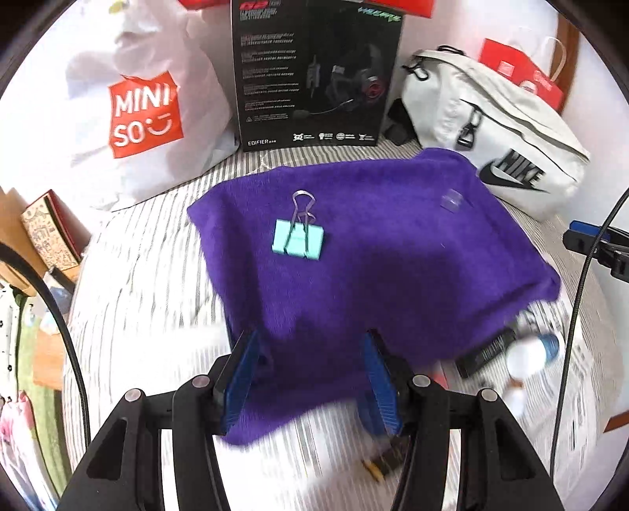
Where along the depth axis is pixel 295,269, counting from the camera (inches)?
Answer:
Approximately 8.0 inches
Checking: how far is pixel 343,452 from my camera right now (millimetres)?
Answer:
Approximately 132 millimetres
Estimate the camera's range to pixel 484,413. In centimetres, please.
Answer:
Approximately 5.1 centimetres
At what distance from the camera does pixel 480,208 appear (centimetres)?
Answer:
Approximately 25.6 centimetres
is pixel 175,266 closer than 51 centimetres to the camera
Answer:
Yes
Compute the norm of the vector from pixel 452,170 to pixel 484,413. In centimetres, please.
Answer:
Approximately 31.7 centimetres
